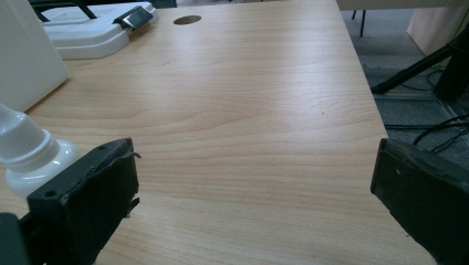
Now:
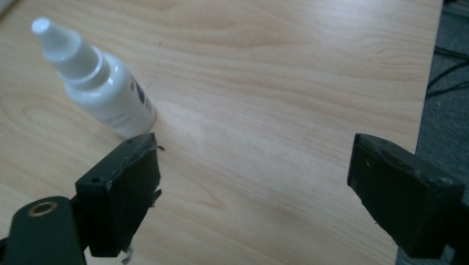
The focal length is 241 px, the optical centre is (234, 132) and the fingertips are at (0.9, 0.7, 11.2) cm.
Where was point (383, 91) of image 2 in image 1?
[345, 134]
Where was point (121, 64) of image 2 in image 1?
[73, 147]
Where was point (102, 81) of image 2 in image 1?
[47, 161]
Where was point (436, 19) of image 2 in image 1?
[363, 77]
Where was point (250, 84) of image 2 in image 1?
[216, 157]
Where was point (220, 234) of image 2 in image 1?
out of view
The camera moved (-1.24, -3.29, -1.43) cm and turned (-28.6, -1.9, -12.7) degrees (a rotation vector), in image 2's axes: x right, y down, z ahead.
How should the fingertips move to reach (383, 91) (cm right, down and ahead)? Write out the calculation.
Match in image 1: (345, 134)
Lens distortion: small
Corrected for the turn = (345, 134) rotated by (28.6, 1.9, 12.7) degrees = (378, 34)
Shift in y = 34 - 91 = -57 px
Pixels from centre = 34 - 132 = -98 px
Depth = (focal length · move down - pixels from centre · move ahead) / shift = (241 · (-3.29) - (-98) · (-1.43)) / (-57) = (-792.89 - 140.14) / (-57) = -933.03 / (-57) = 16.4 cm
Right of the camera = (x - centre x) · depth / focal length = (383 - 234) · 16.4 / 241 = 10.1 cm
Down from the camera = (y - centre y) · depth / focal length = (91 - 132) · 16.4 / 241 = -2.8 cm
Offset = (right, down, depth) - fingertips = (10.1, -2.8, 16.4) - (0.9, 0.7, 11.2) = (9.2, -3.5, 5.2) cm
Between the fingers? no
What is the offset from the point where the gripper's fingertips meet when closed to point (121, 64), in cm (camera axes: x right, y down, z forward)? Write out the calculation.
Match in image 1: (73, 147)
Lens distortion: small
Corrected for the turn = (73, 147) rotated by (28.6, 1.9, 12.7) degrees = (78, -20)
Shift in y = -20 - 64 = -84 px
Pixels from centre = -20 - 132 = -152 px
Depth = (focal length · move down - pixels from centre · move ahead) / shift = (241 · (-3.29) - (-152) · (-1.43)) / (-84) = (-792.89 - 217.36) / (-84) = -1010.25 / (-84) = 12.0 cm
Right of the camera = (x - centre x) · depth / focal length = (121 - 234) · 12.0 / 241 = -5.6 cm
Down from the camera = (y - centre y) · depth / focal length = (64 - 132) · 12.0 / 241 = -3.4 cm
Offset = (right, down, depth) - fingertips = (-5.6, -3.4, 12.0) - (0.9, 0.7, 11.2) = (-6.5, -4.1, 0.8) cm
Between the fingers? no
